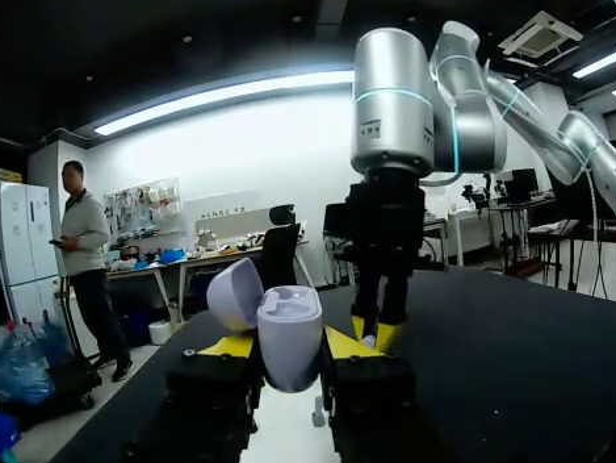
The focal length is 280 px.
Judge whether the spot at (x=310, y=315) lies more than 0.05 meters away from the camera. Answer yes or no. Yes
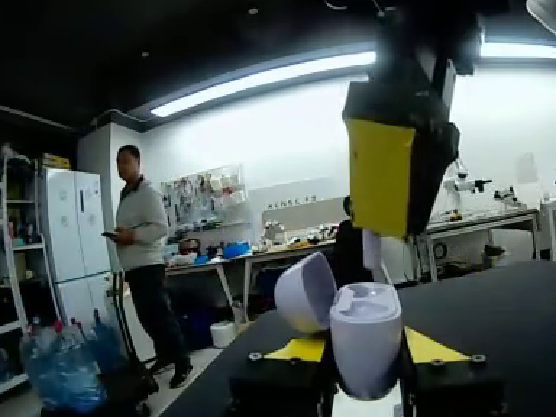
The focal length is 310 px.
Judge whether the pale lilac plastic earbud case at (x=365, y=338) lies more than 0.05 meters away from the camera. Answer yes or no. Yes
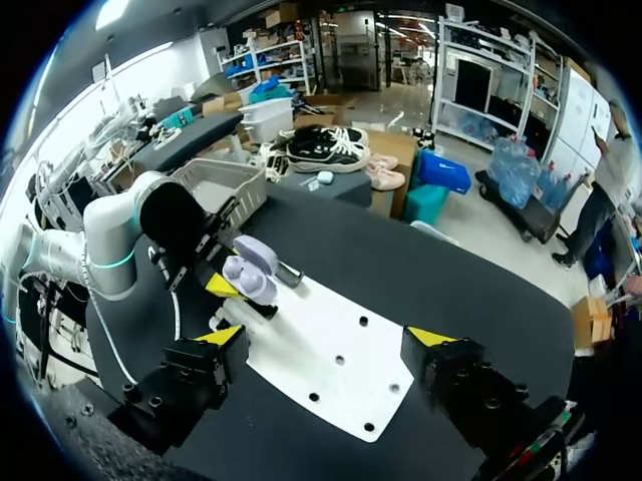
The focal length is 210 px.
Judge whether the spot at (x=177, y=320) lies more than 0.6 meters away from the camera. Answer yes or no. No
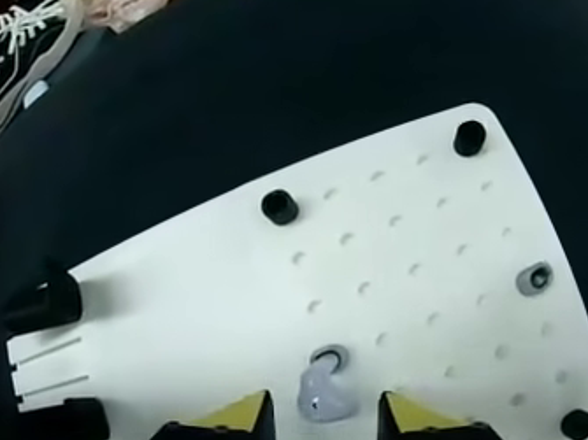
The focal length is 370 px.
Judge whether the spot at (x=116, y=4) lies more than 1 meter away from the camera. Answer yes or no. No
